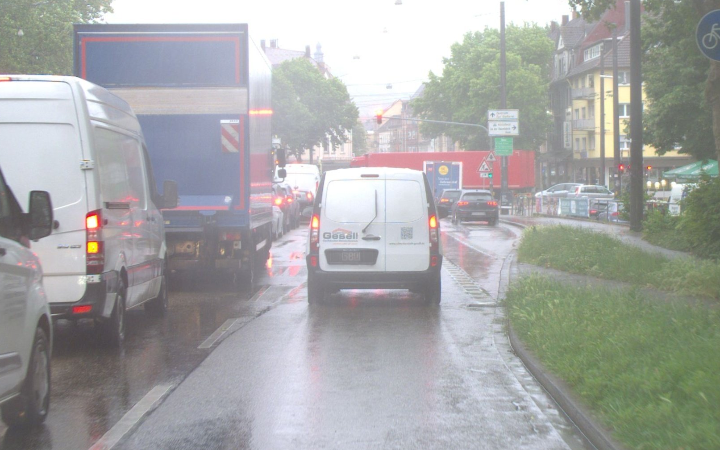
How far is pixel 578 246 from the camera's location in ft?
94.1

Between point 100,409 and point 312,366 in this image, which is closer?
point 100,409

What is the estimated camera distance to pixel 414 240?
1923cm

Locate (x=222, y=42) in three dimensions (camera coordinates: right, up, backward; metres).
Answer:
(-2.00, 2.63, -22.24)

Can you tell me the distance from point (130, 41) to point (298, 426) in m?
6.03

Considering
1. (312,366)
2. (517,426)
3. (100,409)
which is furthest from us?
(312,366)

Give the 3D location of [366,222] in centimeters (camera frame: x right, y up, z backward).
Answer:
(8, 4, -1918)

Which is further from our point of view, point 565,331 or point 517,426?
point 565,331

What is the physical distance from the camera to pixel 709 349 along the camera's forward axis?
34.3 feet

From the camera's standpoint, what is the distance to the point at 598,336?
12.0 m

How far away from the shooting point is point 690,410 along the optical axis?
28.9ft

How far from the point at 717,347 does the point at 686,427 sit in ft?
5.85

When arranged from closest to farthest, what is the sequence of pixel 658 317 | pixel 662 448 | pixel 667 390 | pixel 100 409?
pixel 662 448 < pixel 667 390 < pixel 658 317 < pixel 100 409

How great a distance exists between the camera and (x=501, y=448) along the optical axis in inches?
359

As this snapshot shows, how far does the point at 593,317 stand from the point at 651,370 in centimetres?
321

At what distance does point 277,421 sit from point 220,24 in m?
5.75

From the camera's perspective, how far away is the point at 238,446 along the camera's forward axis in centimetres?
2215

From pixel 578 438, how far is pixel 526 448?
0.51 metres

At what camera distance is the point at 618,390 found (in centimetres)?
998

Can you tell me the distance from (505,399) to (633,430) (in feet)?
8.03

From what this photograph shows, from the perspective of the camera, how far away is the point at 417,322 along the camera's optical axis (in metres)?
19.2

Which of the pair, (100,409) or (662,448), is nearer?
(662,448)

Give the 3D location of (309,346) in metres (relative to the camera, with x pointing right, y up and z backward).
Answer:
(-0.73, -1.73, -22.09)
